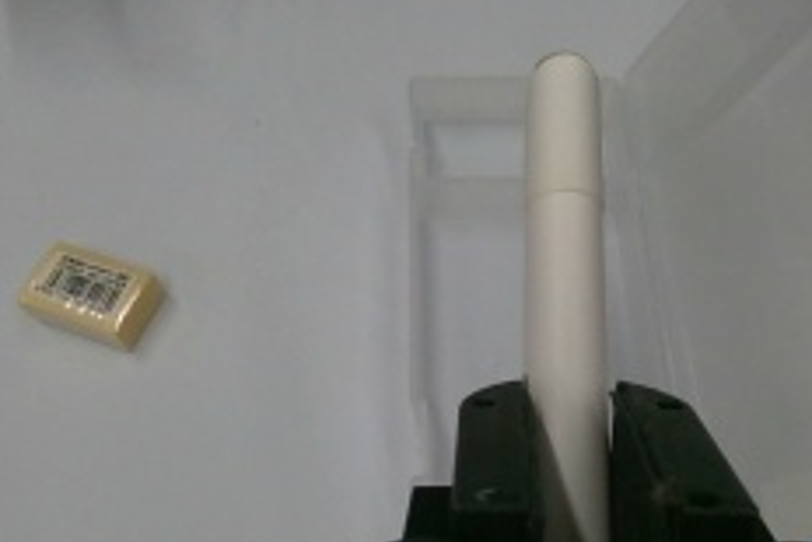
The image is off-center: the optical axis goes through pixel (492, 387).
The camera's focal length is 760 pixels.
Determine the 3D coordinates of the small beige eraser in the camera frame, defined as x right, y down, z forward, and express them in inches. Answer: (-4.6, -1.1, 8.7)
